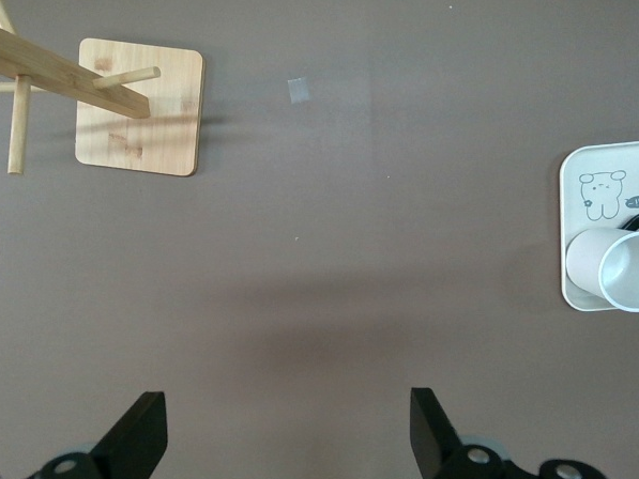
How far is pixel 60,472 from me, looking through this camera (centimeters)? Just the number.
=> 10.0
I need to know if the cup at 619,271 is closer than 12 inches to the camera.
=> Nope
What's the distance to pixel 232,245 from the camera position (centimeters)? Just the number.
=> 56.6
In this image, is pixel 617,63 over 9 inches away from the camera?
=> Yep
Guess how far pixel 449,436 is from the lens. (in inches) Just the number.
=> 4.5
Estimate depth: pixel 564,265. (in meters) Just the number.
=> 0.555
